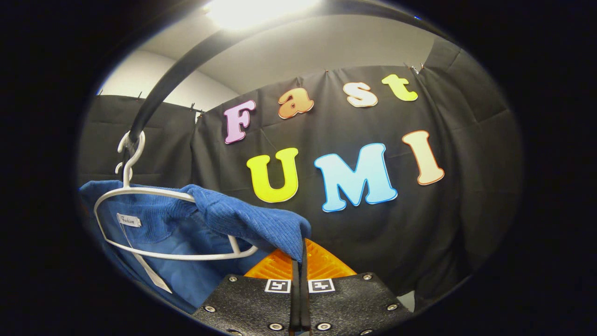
Operator: More than 400 mm between the camera and point 199,124? True or false?
Robot: true
Operator: Estimate the distance from the camera to point 199,175. No need to be exact.
Robot: 902 mm
Operator: Can you tell how far point 212,122 is from the camera? No need to be exact.
Robot: 1016 mm
Operator: What's the distance to point 281,217 from the camera position? No need to be exact.
Robot: 131 mm
Operator: point 225,139 or point 342,78 nearer to camera
Robot: point 342,78
